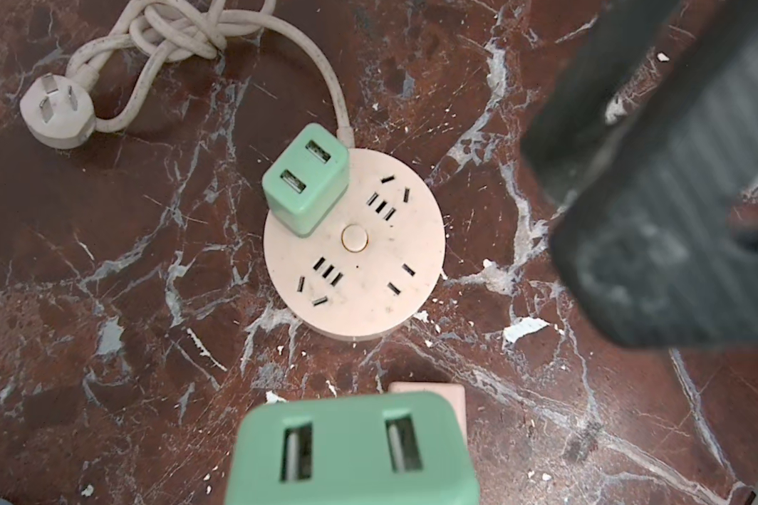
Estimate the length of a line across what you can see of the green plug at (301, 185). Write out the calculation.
Actual span ≈ 4.5 cm
Edges: (276, 216), (339, 141)
Span in pixels = sqrt((339 - 276)^2 + (216 - 141)^2) = 98 px
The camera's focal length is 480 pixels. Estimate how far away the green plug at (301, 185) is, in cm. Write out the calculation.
Depth = focal length * actual span / span in pixels = 480 * 4.5 / 98 = 22.0 cm
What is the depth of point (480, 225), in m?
0.299
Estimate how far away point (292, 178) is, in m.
0.226
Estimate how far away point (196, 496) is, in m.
0.264
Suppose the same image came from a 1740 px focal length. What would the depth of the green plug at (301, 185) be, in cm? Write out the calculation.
Depth = focal length * actual span / span in pixels = 1740 * 4.5 / 98 = 79.9 cm
